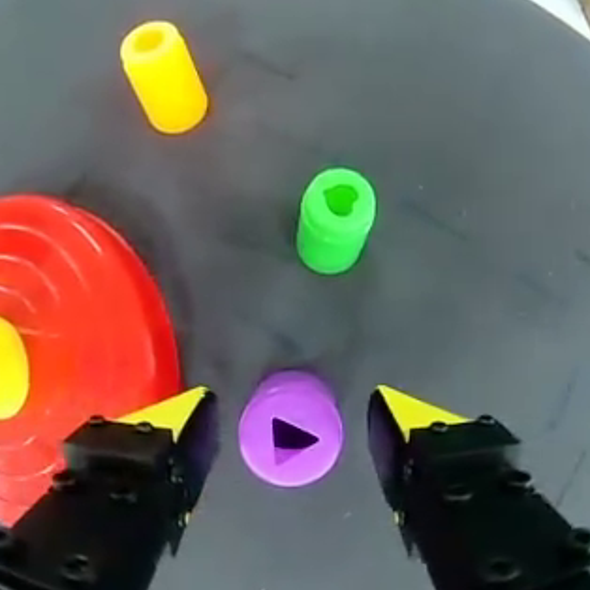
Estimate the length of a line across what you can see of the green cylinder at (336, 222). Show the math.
Real size ≈ 2.3 cm
Endpoints: (300, 210), (369, 233)
Size in the image = √((369 - 300)² + (233 - 210)²) = 73 px
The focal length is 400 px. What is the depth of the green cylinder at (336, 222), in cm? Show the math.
Depth = focal length × real size / size in the image = 400 × 2.3 / 73 = 12.6 cm
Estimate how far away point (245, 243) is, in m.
0.172
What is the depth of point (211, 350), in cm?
16.1
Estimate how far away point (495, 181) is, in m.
0.180
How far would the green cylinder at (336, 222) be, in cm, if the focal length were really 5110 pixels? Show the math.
Depth = focal length × real size / size in the image = 5110 × 2.3 / 73 = 161.0 cm
